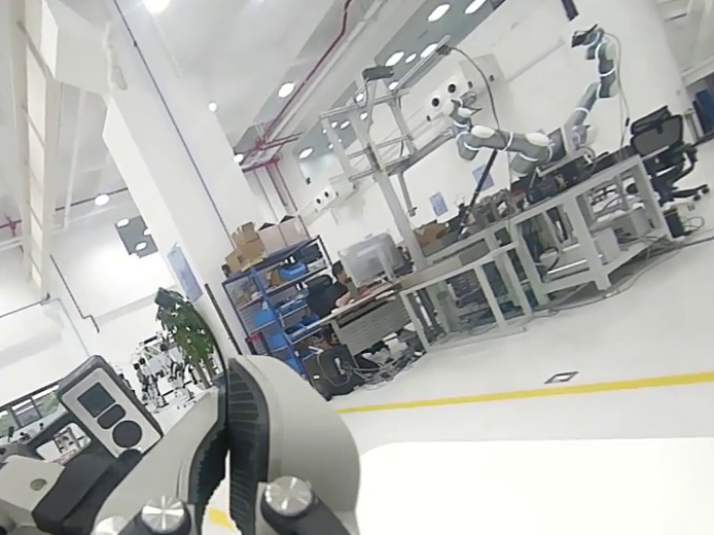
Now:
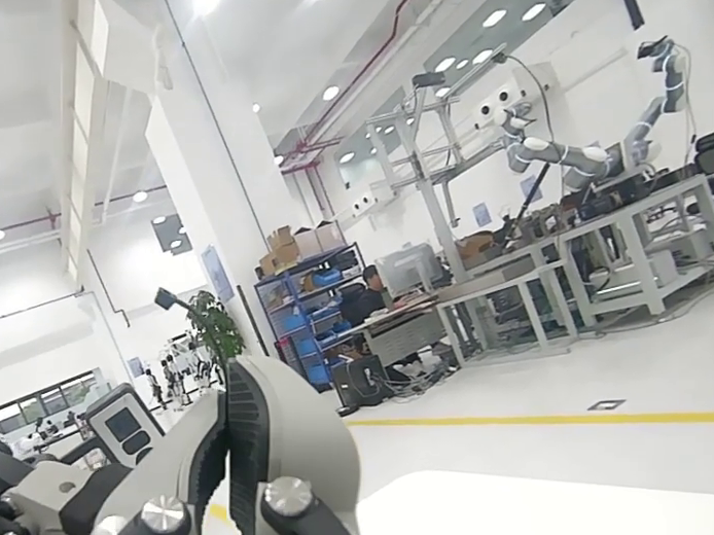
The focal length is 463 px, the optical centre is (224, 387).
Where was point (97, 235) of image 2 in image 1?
[59, 240]
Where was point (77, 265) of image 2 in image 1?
[41, 272]
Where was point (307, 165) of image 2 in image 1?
[267, 161]
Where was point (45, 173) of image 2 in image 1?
[2, 179]
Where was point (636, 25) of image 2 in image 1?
[570, 16]
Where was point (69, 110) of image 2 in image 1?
[22, 114]
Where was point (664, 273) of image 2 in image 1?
[607, 250]
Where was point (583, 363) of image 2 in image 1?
[539, 340]
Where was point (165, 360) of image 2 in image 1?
[137, 363]
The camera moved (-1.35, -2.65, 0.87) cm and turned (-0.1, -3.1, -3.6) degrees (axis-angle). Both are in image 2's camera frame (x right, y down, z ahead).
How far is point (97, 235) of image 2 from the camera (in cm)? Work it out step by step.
Match in image 1: (59, 240)
Lens distortion: small
With the camera's turn undone = (59, 240) rotated by (0.1, 3.1, 3.6) degrees = (96, 232)
Shift in y = 232 - 235 = -3 px, too small to triangulate
Estimated depth ≈ 693.8 cm
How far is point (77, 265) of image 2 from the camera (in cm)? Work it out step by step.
Match in image 1: (41, 272)
Lens distortion: small
With the camera's turn undone = (41, 272) rotated by (0.1, 3.1, 3.6) degrees = (77, 263)
Shift in y = 263 - 265 = -2 px, too small to triangulate
Estimated depth ≈ 693.5 cm
